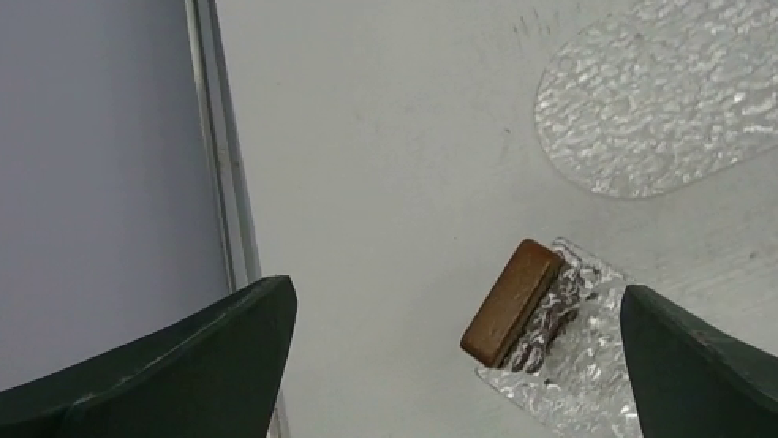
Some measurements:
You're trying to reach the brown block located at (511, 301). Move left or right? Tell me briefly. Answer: Going by the photo, right.
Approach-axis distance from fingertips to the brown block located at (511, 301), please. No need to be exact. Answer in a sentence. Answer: It's 67 mm.
